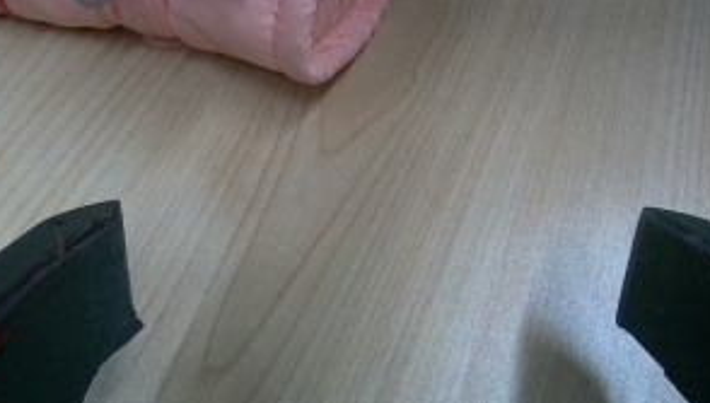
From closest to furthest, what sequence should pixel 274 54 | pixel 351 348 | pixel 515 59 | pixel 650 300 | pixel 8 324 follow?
1. pixel 8 324
2. pixel 650 300
3. pixel 351 348
4. pixel 274 54
5. pixel 515 59

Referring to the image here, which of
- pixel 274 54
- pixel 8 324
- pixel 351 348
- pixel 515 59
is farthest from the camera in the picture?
pixel 515 59

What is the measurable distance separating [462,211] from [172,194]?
6.9 centimetres

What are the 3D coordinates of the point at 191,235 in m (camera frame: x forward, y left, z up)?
(0.120, 0.038, -0.008)

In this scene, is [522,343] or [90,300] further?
[522,343]

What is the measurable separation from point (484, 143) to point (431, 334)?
0.05m

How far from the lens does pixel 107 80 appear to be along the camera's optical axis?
0.476 feet

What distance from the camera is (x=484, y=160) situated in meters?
0.13

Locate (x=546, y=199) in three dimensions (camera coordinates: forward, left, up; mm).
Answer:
(126, -45, 1)

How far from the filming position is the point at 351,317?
0.11 meters

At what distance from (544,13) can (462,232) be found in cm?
8.1

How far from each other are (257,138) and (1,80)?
80 millimetres

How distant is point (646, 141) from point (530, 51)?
0.129 feet

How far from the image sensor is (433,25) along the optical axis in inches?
6.17

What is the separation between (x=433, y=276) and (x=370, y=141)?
1.54 inches

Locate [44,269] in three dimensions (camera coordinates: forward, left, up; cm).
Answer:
(6.6, 4.0, -0.9)

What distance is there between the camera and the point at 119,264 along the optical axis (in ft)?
0.28

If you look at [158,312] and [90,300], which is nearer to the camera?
[90,300]

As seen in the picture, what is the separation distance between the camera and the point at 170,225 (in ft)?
0.40

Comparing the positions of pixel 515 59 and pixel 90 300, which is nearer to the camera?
pixel 90 300

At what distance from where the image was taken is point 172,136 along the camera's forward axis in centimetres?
13.5

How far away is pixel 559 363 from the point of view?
10.6 centimetres

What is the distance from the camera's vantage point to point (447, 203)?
12.5 centimetres
